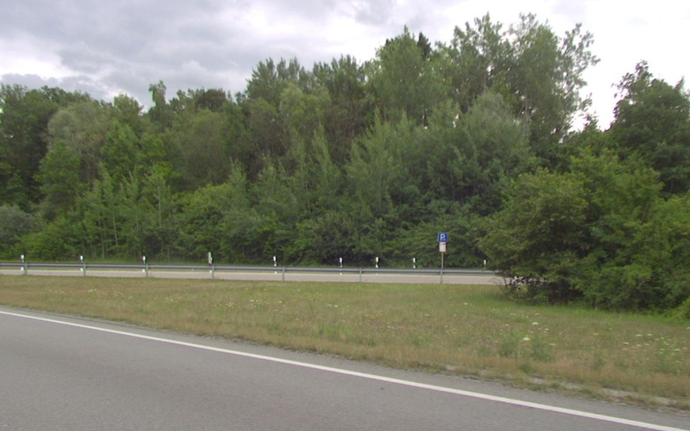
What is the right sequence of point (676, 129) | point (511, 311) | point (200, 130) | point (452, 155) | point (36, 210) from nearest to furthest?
point (511, 311)
point (676, 129)
point (452, 155)
point (200, 130)
point (36, 210)

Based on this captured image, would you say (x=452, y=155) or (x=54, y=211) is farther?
(x=54, y=211)

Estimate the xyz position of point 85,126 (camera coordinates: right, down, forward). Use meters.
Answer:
(-33.98, -11.30, 78.61)

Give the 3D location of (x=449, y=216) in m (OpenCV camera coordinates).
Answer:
(7.87, 0.09, 45.37)

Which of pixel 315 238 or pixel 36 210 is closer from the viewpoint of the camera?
pixel 315 238

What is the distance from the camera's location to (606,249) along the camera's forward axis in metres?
19.0

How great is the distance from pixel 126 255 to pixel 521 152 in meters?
39.0

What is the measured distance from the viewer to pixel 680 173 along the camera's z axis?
3819cm

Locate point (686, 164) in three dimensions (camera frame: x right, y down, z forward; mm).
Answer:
(21962, -3170, 38703)

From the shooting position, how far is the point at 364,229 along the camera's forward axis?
43.3 meters

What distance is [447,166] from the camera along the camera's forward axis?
48896 mm

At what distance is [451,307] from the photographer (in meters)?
19.3

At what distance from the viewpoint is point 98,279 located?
3578 centimetres

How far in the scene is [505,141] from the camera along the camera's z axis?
44.0 metres

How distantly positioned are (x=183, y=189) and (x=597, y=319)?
5929 centimetres

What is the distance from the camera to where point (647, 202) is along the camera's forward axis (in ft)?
60.1

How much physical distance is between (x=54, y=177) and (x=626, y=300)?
66.5m

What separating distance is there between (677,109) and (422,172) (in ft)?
58.4

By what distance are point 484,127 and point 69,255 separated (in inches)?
1718

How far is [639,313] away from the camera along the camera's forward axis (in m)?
16.9

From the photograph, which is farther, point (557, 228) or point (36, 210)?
point (36, 210)

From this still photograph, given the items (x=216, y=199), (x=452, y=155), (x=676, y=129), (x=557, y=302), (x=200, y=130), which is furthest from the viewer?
(x=200, y=130)

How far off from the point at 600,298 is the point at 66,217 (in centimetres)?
6913
